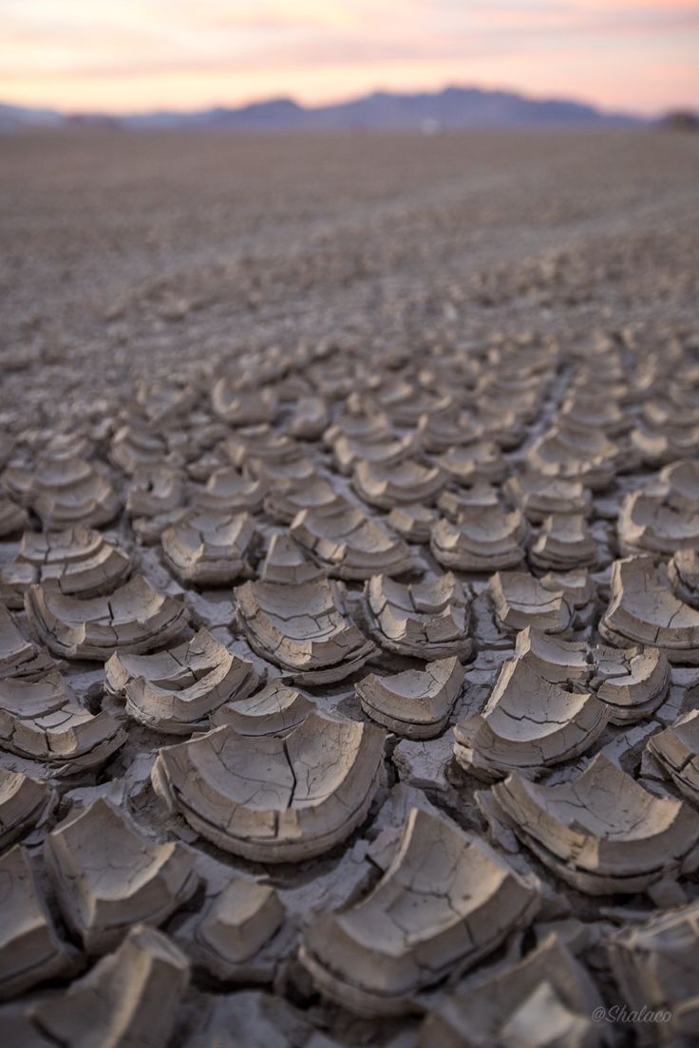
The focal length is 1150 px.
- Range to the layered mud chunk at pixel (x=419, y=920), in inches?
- roughly 16.3 inches
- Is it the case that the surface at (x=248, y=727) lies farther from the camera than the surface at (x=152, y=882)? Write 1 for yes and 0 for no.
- 1
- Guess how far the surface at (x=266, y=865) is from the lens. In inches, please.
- roughly 17.5 inches
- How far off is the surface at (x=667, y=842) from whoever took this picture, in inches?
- roughly 17.3 inches
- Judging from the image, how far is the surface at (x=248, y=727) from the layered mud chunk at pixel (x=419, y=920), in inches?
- roughly 5.0 inches
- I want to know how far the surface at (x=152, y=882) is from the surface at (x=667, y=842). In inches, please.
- roughly 7.7 inches
